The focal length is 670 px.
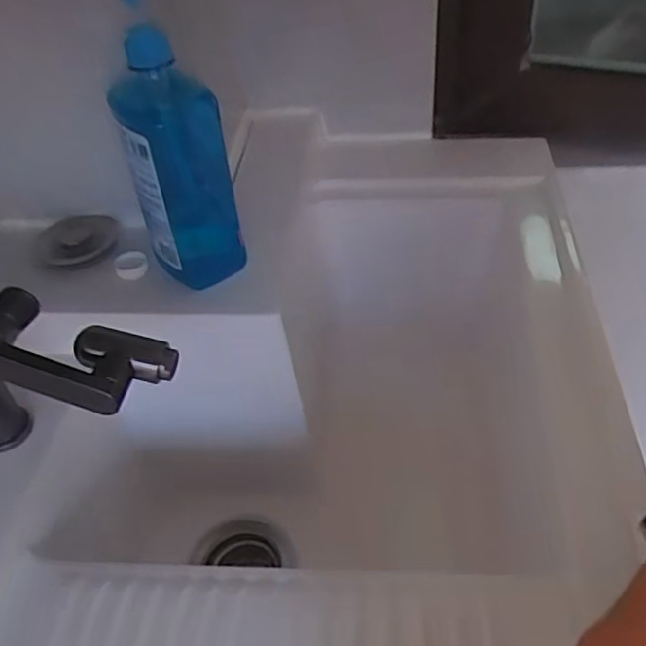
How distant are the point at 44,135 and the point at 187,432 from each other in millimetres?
323

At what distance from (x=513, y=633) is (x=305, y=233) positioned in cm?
48.7

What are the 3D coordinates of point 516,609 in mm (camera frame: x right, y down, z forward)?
(136, 201, 469)

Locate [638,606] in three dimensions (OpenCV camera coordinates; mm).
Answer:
(154, 138, 325)

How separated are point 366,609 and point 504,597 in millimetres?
98

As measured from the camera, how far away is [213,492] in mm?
715

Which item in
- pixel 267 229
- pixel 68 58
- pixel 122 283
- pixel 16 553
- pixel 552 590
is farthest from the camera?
pixel 267 229

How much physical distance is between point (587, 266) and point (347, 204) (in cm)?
38.1

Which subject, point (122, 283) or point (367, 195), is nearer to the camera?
point (122, 283)

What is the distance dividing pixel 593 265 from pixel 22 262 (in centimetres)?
73.4

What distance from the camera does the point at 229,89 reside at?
848mm

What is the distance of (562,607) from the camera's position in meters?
0.462

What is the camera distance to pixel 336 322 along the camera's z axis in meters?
0.832

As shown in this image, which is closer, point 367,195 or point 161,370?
point 161,370

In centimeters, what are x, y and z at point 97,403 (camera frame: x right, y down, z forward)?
(-15.3, 5.5, 45.4)

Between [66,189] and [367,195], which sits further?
[367,195]

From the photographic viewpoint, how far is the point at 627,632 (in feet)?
1.051

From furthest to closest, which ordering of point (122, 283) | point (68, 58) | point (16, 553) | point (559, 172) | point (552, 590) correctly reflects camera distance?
point (559, 172)
point (122, 283)
point (68, 58)
point (16, 553)
point (552, 590)

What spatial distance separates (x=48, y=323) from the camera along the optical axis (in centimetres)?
60.8

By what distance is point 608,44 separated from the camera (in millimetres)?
1198

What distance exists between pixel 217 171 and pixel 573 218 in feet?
1.808

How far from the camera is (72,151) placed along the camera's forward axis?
66.7 cm

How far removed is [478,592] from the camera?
1.556 ft
